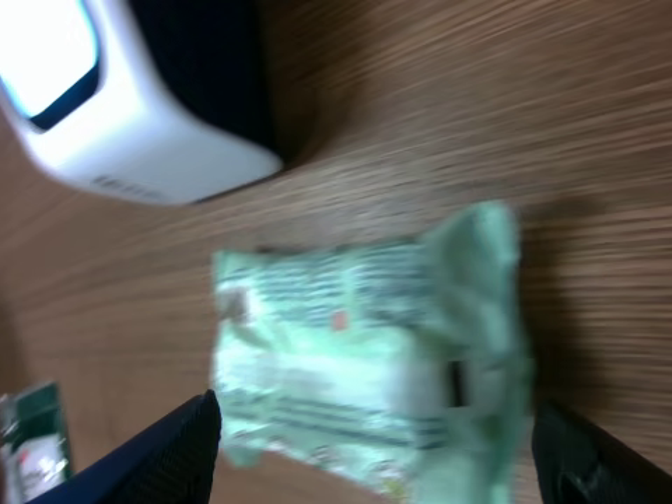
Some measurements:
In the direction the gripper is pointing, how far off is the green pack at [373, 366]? Around 2.1 centimetres.
